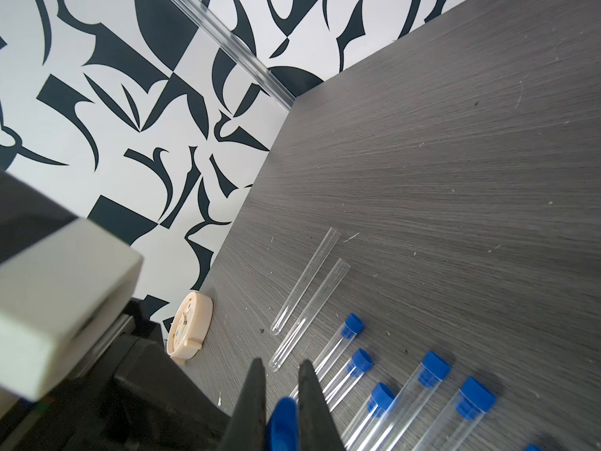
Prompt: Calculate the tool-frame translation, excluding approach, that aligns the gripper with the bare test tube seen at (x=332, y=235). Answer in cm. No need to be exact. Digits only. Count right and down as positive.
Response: +5, +7

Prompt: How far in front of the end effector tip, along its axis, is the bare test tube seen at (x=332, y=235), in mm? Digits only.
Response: 238

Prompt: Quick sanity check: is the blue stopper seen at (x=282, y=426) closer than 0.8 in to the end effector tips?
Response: No.

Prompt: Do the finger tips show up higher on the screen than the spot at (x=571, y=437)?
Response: Yes.

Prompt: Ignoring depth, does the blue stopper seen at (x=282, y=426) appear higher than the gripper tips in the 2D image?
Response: No.

